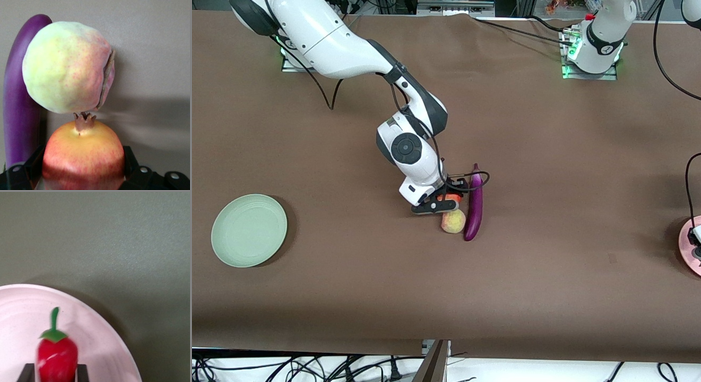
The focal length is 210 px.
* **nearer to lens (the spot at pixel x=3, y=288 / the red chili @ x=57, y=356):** the red chili @ x=57, y=356
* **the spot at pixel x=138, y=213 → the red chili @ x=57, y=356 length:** 12.5 cm
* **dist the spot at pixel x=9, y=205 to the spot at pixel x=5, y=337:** 12.5 cm
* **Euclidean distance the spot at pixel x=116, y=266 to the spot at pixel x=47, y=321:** 7.7 cm
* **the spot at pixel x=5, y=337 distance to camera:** 19.4 cm
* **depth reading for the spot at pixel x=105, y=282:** 18.1 cm
